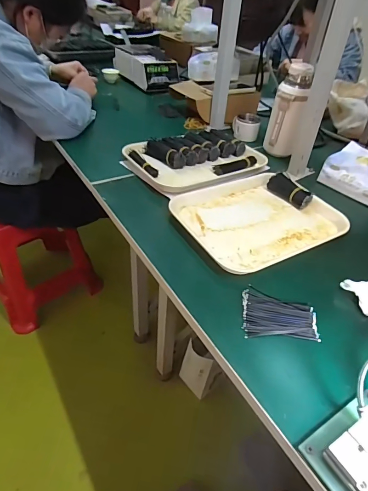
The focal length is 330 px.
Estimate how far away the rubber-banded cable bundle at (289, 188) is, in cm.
69.8
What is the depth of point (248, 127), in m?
0.897
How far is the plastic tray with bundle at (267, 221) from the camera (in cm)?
63.8
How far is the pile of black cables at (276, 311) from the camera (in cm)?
47.0
